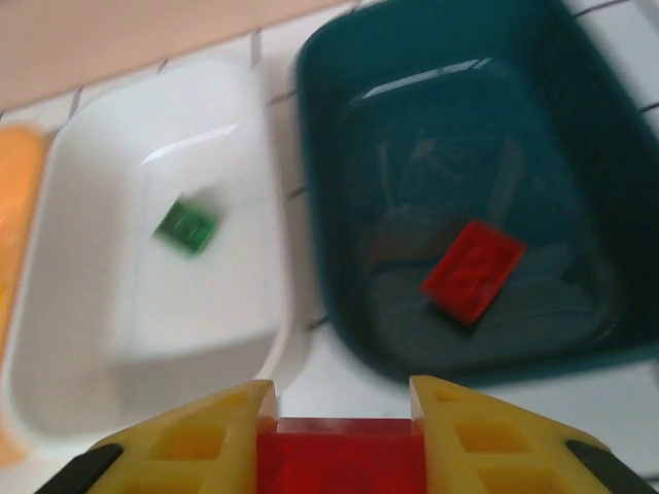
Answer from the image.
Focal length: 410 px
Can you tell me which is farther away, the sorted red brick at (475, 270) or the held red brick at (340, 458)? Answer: the sorted red brick
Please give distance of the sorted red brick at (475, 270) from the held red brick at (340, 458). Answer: about 17.5 centimeters
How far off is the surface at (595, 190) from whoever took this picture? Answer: about 22.5 centimeters
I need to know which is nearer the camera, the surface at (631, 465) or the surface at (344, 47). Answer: the surface at (631, 465)
